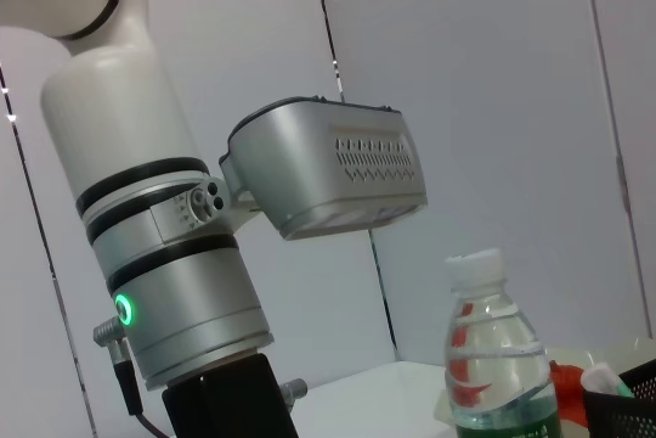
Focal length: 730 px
How wide do my fingers need to spread to hold the cap at (480, 268)?
Approx. 0.7 inches.

How far is the bottle at (498, 377) from where the picture was taken?
Approx. 16.2 inches.

What is the length of the cap at (480, 268) at its widest or tallest, whichever is longer?
Approx. 1.2 inches.

